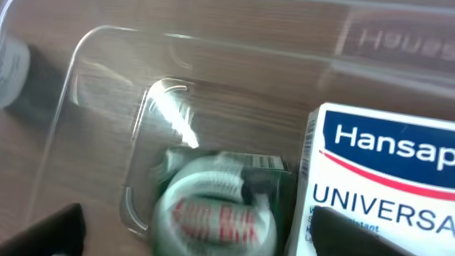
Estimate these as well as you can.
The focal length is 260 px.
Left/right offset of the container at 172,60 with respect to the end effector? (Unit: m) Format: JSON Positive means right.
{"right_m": -0.024}
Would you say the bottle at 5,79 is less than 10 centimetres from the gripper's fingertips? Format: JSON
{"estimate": false}
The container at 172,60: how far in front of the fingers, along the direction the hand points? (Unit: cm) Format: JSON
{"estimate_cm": 11.6}
